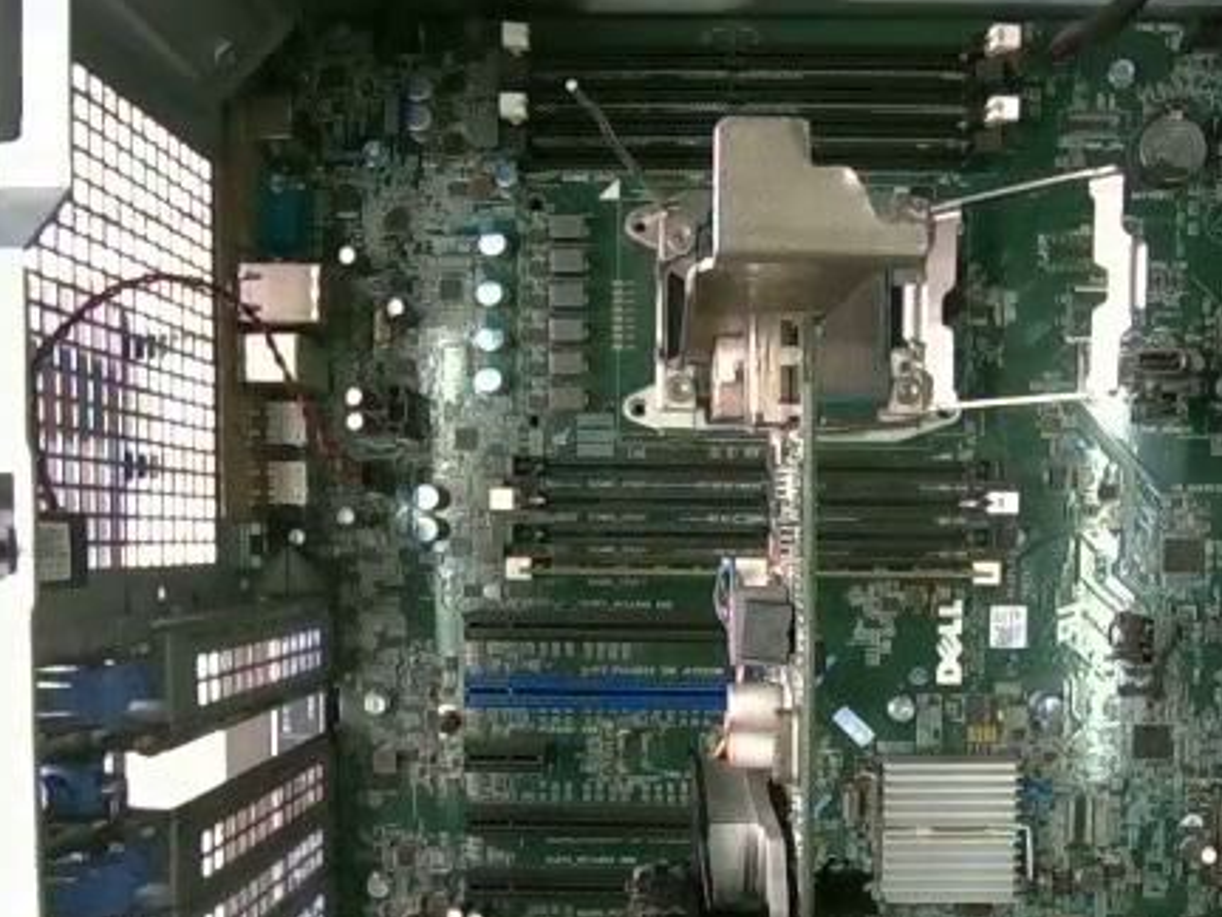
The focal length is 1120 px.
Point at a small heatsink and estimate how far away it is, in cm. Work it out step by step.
Position in the image: (951, 833)
Edge pixels: (949, 759), (949, 904)
Size in pixels = 904 - 759 = 145 px
Real size ≈ 4.6 cm
Distance from the camera = focal length * real size / size in pixels = 1120 * 4.6 / 145 = 35.5 cm
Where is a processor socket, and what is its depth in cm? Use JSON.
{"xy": [872, 377], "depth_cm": 34.0}
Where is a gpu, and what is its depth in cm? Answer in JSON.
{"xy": [751, 887], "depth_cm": 14.3}
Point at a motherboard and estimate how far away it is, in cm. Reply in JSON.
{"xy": [1059, 601], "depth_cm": 34.5}
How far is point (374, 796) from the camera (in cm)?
35.4
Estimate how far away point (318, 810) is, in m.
0.339
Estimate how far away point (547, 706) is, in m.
0.344
